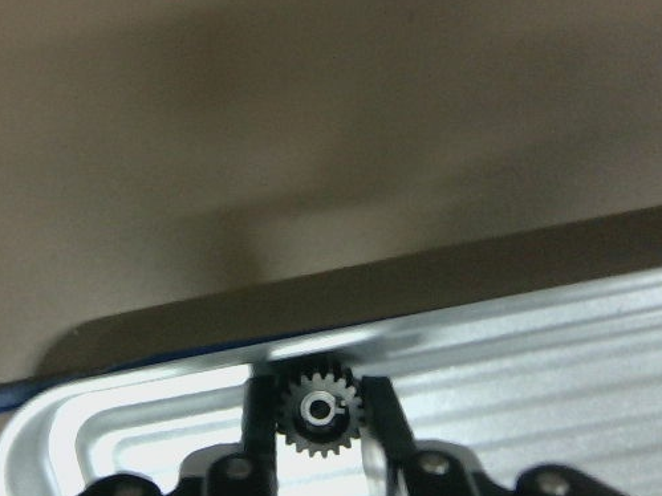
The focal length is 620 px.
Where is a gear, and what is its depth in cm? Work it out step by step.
Position in the image: (320, 411)
Edge pixels: (319, 368), (319, 452)
Size in the image = 452 - 368 = 84 px
Physical size ≈ 2.0 cm
Distance = focal length * physical size / size in the image = 620 * 2.0 / 84 = 14.8 cm
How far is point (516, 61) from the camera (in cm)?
14.4
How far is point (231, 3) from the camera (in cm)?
14.1
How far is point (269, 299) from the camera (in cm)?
15.7
